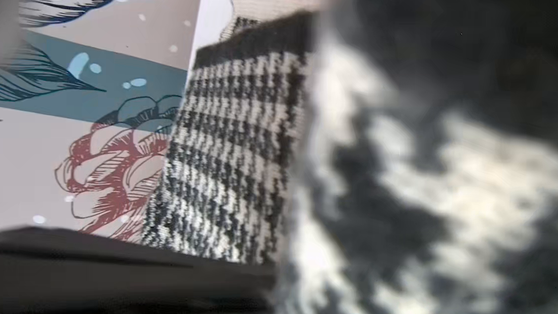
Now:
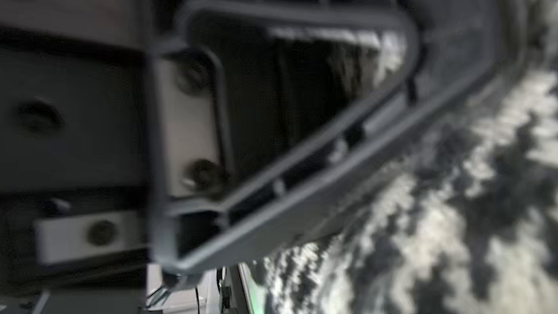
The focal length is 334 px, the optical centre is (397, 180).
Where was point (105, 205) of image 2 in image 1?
moved
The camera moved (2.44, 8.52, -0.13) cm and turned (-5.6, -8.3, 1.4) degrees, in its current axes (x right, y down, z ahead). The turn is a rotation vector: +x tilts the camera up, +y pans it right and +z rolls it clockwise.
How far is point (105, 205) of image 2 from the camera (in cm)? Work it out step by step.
Same point in image 1: it moved, so can't triangulate
Depth: about 7.0 cm
